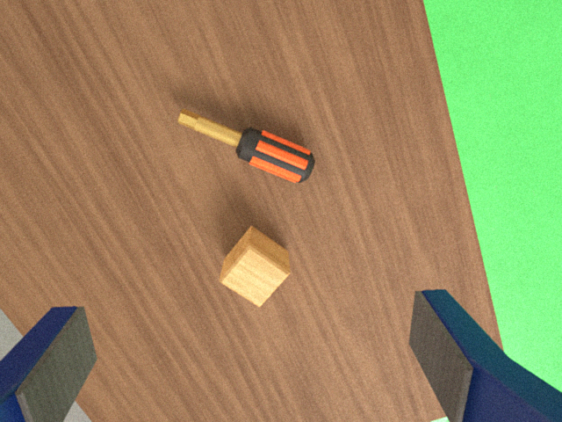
Prompt: Give me the range from the camera to the spot at (311,40).
Response: I'd say 0.209 m.

Prompt: Give me the range from the camera to the screwdriver @ (257,147).
Response: I'd say 0.209 m.

Prompt: Give me the range from the camera to the spot at (108,167).
Response: I'd say 0.232 m.

